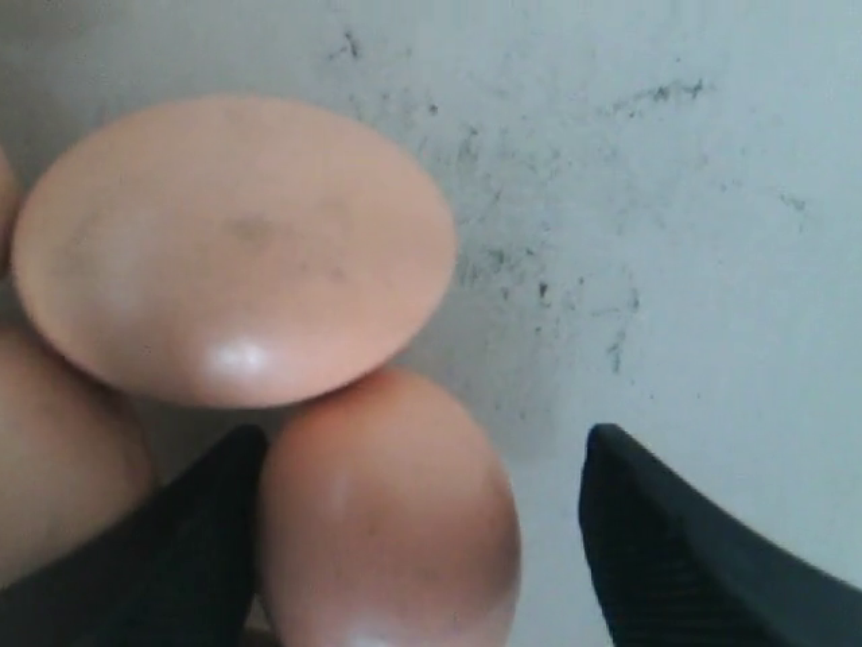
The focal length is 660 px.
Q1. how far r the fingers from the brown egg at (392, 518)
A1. 1.3 inches

